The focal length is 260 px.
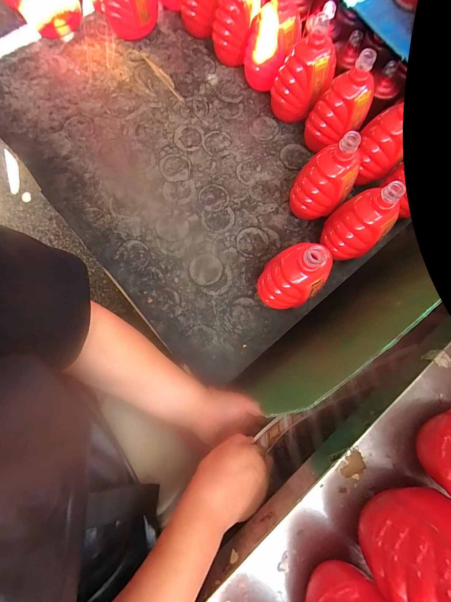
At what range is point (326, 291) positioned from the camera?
503mm

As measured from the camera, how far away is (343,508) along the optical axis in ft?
0.938

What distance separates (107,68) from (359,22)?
571 millimetres

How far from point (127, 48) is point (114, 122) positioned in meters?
0.206

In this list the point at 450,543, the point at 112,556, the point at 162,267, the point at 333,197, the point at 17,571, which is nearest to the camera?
the point at 17,571

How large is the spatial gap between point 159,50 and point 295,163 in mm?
434

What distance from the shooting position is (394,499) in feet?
0.867

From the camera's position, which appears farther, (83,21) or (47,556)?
(83,21)

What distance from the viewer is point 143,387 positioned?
35.9 centimetres

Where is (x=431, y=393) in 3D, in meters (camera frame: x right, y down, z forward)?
(0.247, 0.111, 0.313)

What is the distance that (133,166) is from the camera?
1.860 feet

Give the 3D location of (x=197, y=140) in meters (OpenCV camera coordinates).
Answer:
(-0.061, -0.358, 0.582)

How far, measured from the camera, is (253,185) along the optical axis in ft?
1.827

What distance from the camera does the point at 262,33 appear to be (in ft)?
1.618

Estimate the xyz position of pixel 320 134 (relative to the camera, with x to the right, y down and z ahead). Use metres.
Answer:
(0.190, -0.332, 0.521)

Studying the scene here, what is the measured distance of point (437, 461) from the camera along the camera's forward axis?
0.260 metres

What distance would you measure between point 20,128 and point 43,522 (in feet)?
2.446

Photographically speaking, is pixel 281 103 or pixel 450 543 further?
pixel 281 103

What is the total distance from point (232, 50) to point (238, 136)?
18.4cm

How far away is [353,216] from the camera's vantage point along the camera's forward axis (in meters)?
0.424

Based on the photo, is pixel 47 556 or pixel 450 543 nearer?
pixel 47 556

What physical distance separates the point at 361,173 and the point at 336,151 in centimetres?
13.6

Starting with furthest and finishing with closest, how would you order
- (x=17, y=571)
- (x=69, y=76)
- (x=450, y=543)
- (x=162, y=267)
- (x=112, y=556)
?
(x=69, y=76) > (x=162, y=267) > (x=112, y=556) > (x=450, y=543) > (x=17, y=571)
